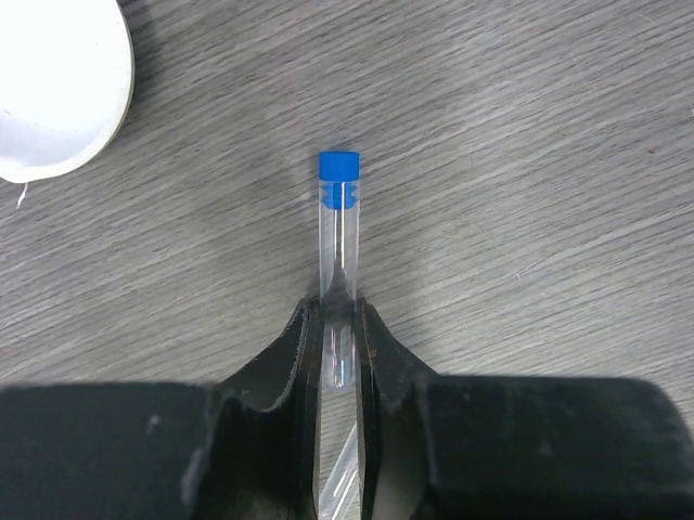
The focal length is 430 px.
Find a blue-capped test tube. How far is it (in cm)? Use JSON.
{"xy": [338, 167], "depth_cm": 12.9}
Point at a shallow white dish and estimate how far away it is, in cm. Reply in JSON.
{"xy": [66, 49], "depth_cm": 11.8}
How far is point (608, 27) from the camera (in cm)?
12.2
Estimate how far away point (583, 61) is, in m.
0.125
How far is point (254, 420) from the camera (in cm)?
4.2
